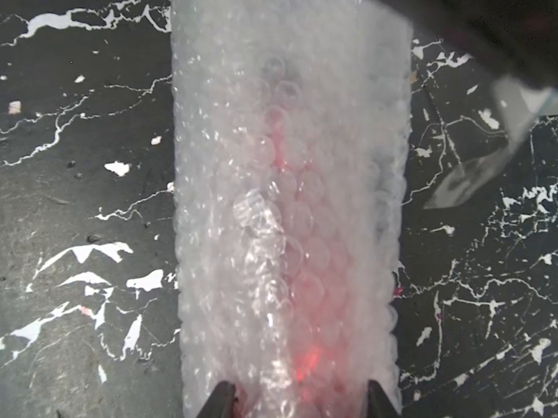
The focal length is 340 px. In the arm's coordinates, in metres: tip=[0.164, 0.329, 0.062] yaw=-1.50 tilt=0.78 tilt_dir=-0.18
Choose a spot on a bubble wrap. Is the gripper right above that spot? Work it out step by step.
Bubble wrap: at (274, 338)
Where the gripper would land: (302, 400)
Gap right in the image ≈ -0.010 m
Gap up in the image ≈ 0.016 m
Image right, in the arm's axes = (cos(yaw), sin(yaw)) = (cos(-1.50), sin(-1.50)) = (0.071, -0.997)
Image up, in the arm's axes = (-sin(yaw), cos(yaw)) = (0.997, 0.071)
Move = gap right · image right + gap up · image up = -0.010 · (0.071, -0.997) + 0.016 · (0.997, 0.071) = (0.015, 0.011) m
Goal = tip + move = (0.164, 0.329) + (0.015, 0.011) = (0.179, 0.340) m
Distance to move = √(0.015² + 0.011²) = 0.019 m
Lined up (within 0.02 m)? 0.019 < 0.02, so yes
